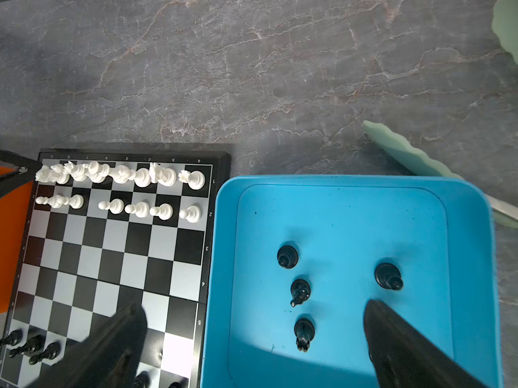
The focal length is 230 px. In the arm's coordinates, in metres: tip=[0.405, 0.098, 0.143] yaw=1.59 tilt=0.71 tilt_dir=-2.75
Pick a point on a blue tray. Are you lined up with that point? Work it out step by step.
Blue tray: pixel (471, 262)
Spot straight below the gripper: (287, 269)
Gap right in the picture ~ 0.123 m
Gap up in the picture ~ 0.010 m
Picture right, in the arm's axes = (cos(yaw), sin(yaw)) = (cos(1.59), sin(1.59)) = (-0.019, 1.000)
Picture up, in the arm's axes = (-sin(yaw), cos(yaw)) = (-1.000, -0.019)
Move = gap right * picture right + gap up * picture up = 0.123 * (-0.019, 1.000) + 0.010 * (-1.000, -0.019) = (-0.012, 0.123) m
Target = tip + move = (0.405, 0.098) + (-0.012, 0.123) = (0.393, 0.221) m
Distance to move = sqrt((-0.012)**2 + 0.123**2) = 0.124 m
Lined up (within 0.02 m)? 0.124 >= 0.02, so no
